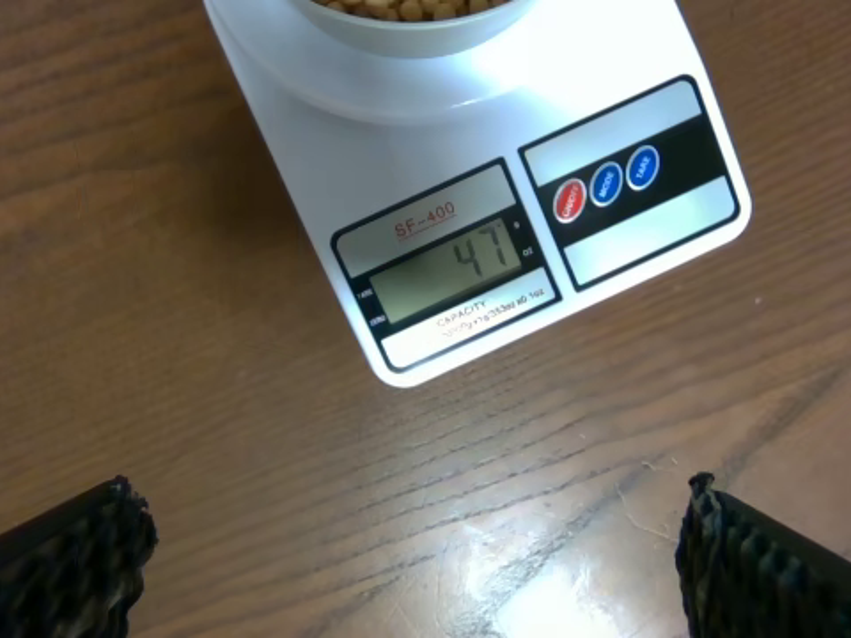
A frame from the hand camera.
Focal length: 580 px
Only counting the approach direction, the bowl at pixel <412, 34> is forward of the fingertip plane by 0.091m.
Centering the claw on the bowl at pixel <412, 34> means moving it 0.001m to the left and 0.073m up.
